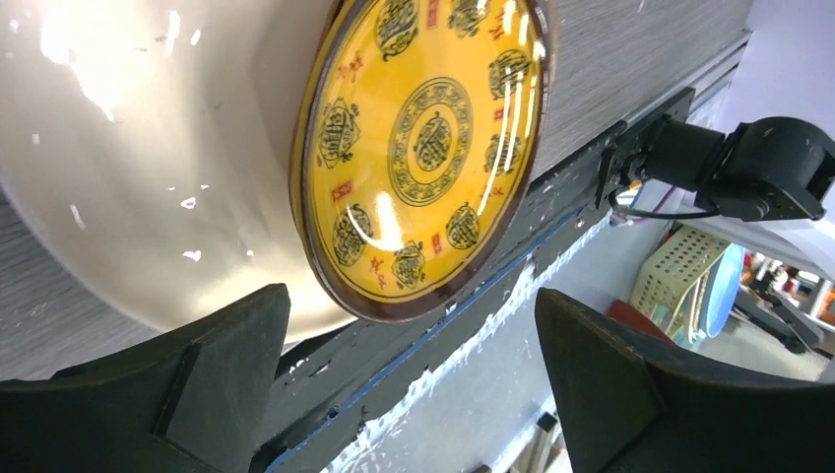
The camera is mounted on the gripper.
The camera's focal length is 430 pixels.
[INFO] the yellow plate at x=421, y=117 along-axis distance ahead of gripper: 0.06m
